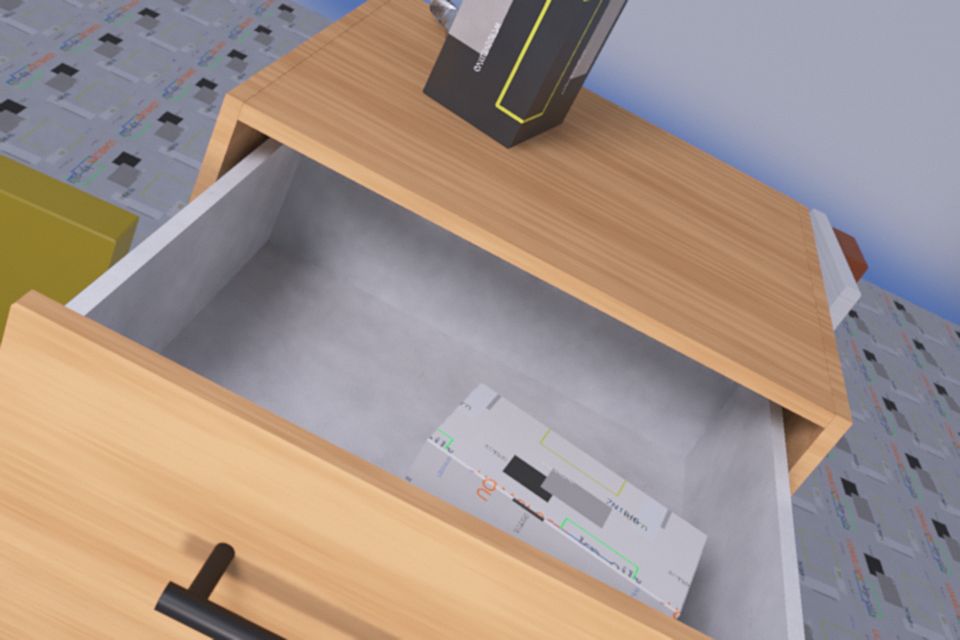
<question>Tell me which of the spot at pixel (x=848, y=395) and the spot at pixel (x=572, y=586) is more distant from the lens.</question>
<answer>the spot at pixel (x=848, y=395)</answer>
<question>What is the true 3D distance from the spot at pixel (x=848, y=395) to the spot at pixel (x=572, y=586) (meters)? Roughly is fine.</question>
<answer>around 4.1m</answer>
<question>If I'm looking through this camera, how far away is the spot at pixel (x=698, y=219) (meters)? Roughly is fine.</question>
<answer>around 0.7m</answer>
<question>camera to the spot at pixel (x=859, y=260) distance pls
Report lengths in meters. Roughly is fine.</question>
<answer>around 2.4m</answer>
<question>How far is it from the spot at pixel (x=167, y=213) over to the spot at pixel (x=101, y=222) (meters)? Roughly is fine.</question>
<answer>around 1.2m</answer>
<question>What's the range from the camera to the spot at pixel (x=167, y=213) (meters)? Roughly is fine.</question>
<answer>around 3.1m</answer>
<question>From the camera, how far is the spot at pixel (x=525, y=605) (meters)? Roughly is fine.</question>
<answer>around 0.4m</answer>
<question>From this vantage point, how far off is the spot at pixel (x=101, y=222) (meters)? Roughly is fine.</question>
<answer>around 1.9m</answer>
